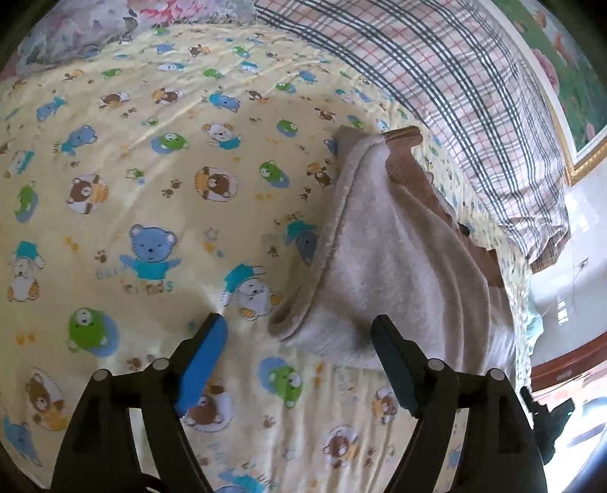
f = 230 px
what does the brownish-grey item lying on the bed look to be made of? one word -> Fabric
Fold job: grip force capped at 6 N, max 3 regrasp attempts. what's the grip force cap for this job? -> The grip force is capped at 6 N.
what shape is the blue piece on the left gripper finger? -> a narrow, flat strip
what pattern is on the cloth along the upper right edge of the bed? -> It has a plaid check pattern with dark and reddish lines on a pale background.
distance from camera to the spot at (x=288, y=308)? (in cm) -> Approximately 13.7 cm.
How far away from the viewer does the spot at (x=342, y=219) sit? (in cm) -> Approximately 13.3 cm.
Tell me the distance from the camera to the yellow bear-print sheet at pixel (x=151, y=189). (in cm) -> Approximately 12.0 cm.
